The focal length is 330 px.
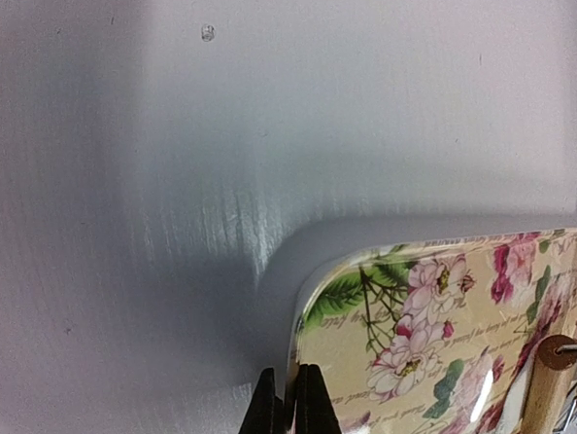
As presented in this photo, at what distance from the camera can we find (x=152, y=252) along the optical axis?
8.5cm

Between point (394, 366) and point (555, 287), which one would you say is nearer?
point (394, 366)

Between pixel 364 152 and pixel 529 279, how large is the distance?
130 mm

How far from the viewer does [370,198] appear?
0.106m

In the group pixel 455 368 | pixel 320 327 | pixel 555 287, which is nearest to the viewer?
pixel 320 327

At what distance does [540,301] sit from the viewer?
6.21 inches

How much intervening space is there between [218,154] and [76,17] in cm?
5.8

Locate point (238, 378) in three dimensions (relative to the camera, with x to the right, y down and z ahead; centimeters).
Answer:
(-1.7, 5.4, 10.1)

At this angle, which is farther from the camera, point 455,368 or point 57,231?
point 455,368

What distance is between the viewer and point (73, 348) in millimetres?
80

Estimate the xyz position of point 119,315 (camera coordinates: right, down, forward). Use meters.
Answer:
(-0.049, 0.028, 0.084)

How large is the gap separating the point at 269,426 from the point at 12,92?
107 millimetres

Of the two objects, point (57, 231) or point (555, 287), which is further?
point (555, 287)

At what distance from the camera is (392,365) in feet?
0.384

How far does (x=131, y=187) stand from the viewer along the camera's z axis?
0.263 feet

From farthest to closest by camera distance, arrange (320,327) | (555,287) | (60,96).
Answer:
(555,287) > (320,327) > (60,96)

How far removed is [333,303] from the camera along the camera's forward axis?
0.101m

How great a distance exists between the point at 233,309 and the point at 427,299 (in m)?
0.073

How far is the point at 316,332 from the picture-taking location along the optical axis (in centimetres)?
10.0

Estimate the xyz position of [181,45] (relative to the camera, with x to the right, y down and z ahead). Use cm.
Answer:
(-2.9, -4.6, 7.8)

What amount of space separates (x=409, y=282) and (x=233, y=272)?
0.062 m

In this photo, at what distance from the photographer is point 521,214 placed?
0.459 ft

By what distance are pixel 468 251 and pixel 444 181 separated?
31mm
